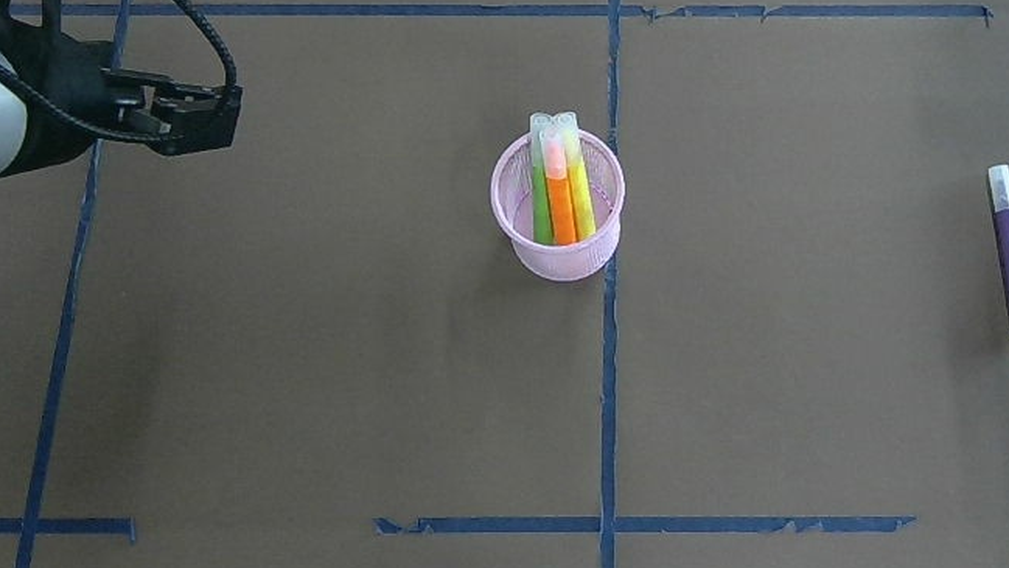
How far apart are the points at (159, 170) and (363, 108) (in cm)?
16.2
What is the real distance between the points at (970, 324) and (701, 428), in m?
0.217
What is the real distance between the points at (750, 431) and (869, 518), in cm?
10.1
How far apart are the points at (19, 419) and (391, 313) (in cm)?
27.0
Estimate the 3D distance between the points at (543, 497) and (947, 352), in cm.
31.2
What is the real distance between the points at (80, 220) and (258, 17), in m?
0.208
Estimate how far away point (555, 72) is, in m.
0.883
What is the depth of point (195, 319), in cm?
80.4
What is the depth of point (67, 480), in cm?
76.3
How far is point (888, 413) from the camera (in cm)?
78.7
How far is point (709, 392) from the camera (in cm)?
79.1
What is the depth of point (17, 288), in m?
0.817
